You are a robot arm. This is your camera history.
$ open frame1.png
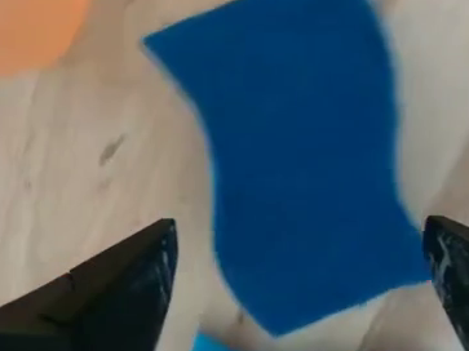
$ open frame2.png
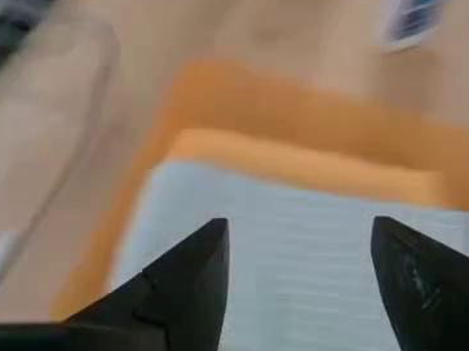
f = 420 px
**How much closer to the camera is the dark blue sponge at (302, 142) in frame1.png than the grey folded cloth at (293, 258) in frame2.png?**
6.9 centimetres.

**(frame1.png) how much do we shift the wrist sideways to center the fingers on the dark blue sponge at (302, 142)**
Right by 0.5 centimetres.

